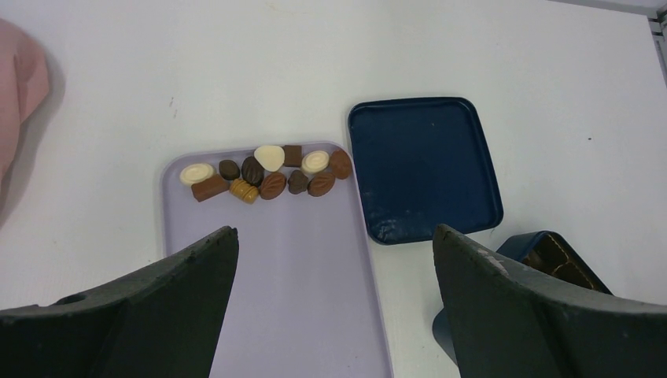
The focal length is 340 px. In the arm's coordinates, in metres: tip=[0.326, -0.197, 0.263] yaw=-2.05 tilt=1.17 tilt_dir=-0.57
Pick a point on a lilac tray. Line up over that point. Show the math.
Lilac tray: pixel (304, 330)
Going straight down, the gripper lands at: (292, 267)
Offset right in the image: about 0.016 m
Offset up in the image: about -0.067 m
Image right, in the arm's axes = (cos(yaw), sin(yaw)) = (cos(-2.05), sin(-2.05)) = (-0.461, -0.887)
Image up, in the arm's axes = (-sin(yaw), cos(yaw)) = (0.887, -0.461)
Move = offset right * image right + offset up * image up = 0.016 * (-0.461, -0.887) + (-0.067) * (0.887, -0.461) = (-0.067, 0.017) m
New position = tip + move = (0.326, -0.197) + (-0.067, 0.017) = (0.259, -0.180) m
Distance to move = sqrt((-0.067)^2 + 0.017^2) = 0.069 m
Lined up before moving (within 0.02 m)? 0.069 >= 0.02, so no
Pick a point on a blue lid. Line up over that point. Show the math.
Blue lid: pixel (427, 181)
Going straight down, the gripper lands at: (292, 267)
Offset right in the image: about 0.170 m
Offset up in the image: about 0.109 m
Image right, in the arm's axes = (cos(yaw), sin(yaw)) = (cos(-2.05), sin(-2.05)) = (-0.461, -0.887)
Image up, in the arm's axes = (-sin(yaw), cos(yaw)) = (0.887, -0.461)
Move = offset right * image right + offset up * image up = 0.170 * (-0.461, -0.887) + 0.109 * (0.887, -0.461) = (0.018, -0.201) m
New position = tip + move = (0.326, -0.197) + (0.018, -0.201) = (0.344, -0.398) m
Distance to move = sqrt(0.018^2 + (-0.201)^2) = 0.202 m
Lined up before moving (within 0.02 m)? 0.202 >= 0.02, so no
